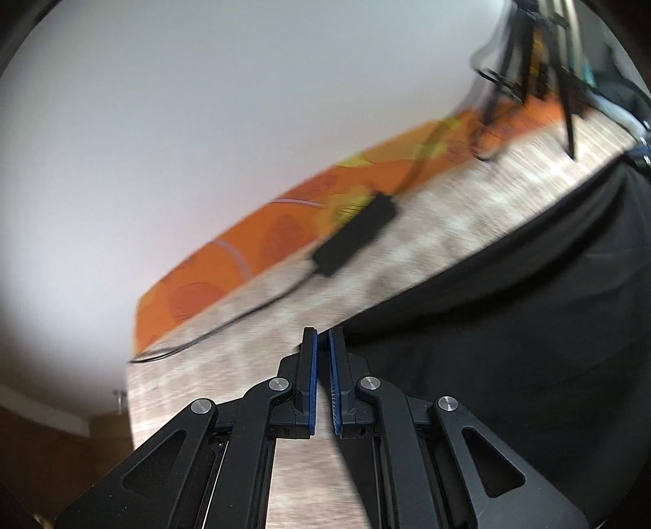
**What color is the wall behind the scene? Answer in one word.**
White

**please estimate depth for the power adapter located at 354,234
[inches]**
6.0

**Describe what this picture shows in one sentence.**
A black two-fingered gripper points toward a light woven-looking surface with a large piece of black fabric, a black power adapter on a cable, an orange patterned cloth along the edge, and a black stand in the background.

